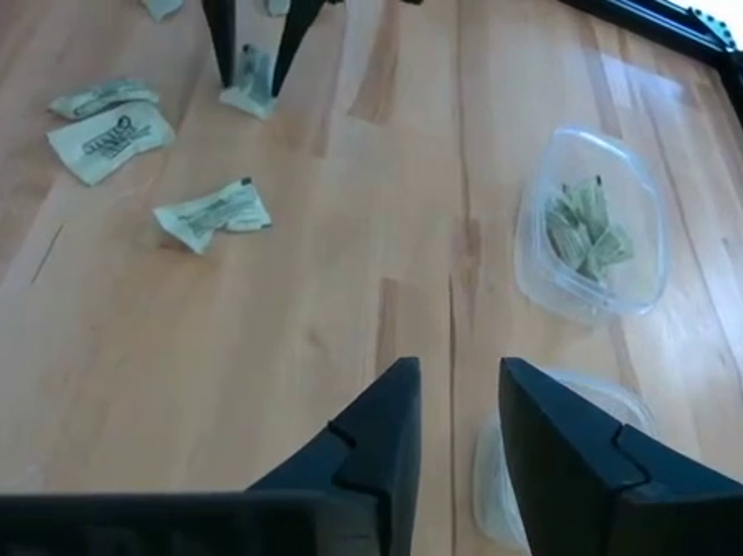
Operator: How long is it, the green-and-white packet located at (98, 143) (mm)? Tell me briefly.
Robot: Probably 59 mm.
